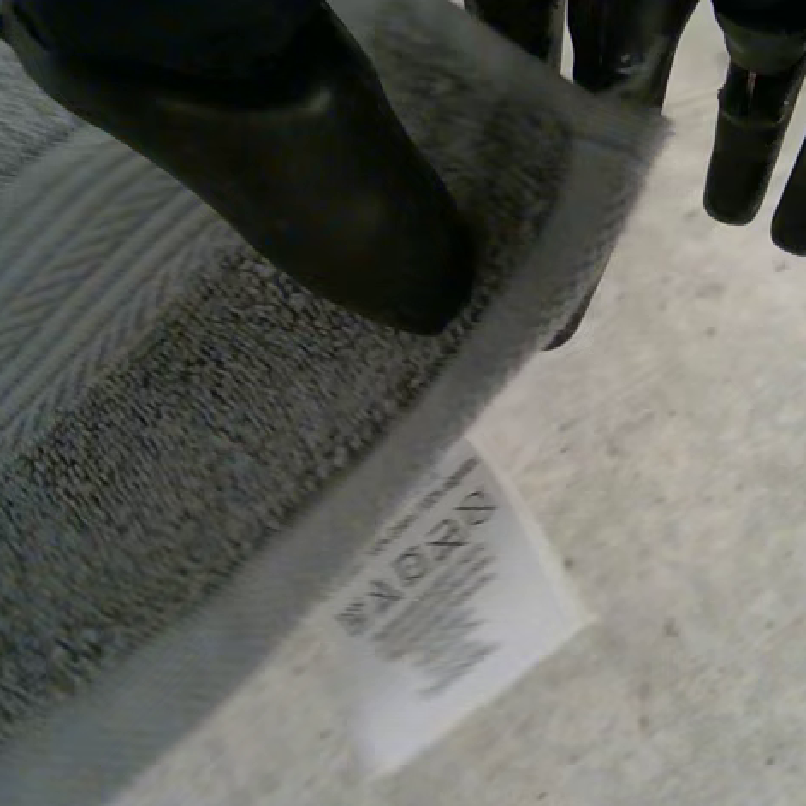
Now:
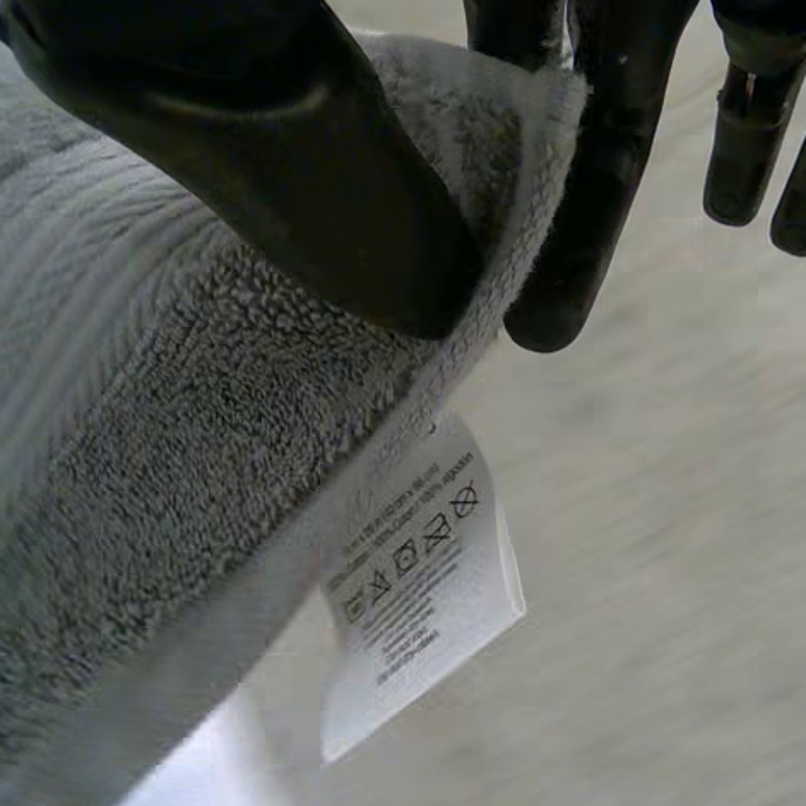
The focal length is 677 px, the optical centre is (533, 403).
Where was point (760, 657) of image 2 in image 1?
[395, 778]
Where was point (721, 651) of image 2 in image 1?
[355, 771]
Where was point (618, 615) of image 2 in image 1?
[248, 731]
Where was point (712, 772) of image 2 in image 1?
out of view
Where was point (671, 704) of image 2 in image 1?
out of view
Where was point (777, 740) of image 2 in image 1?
out of view
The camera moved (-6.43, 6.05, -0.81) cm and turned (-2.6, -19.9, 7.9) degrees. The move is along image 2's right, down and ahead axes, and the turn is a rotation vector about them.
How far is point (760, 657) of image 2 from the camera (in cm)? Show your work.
Same point in image 1: (395, 778)
Lens distortion: small
With the camera's turn undone = (395, 778) rotated by (2.6, 19.9, -7.9) degrees = (682, 739)
Shift in y = 739 - 657 = 82 px
Pixels from centre = 739 - 403 = 336 px
Depth = (focal length × move down - pixels from centre × move ahead) / shift = (677 × 6.05 - 336 × (-0.81)) / 82 = (4095.85 - (-272.16)) / 82 = 4368.01 / 82 = 53.3 cm
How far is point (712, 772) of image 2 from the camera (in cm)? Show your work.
Same point in image 1: out of view, so can't triangulate
Estimated depth ≈ 51.1 cm
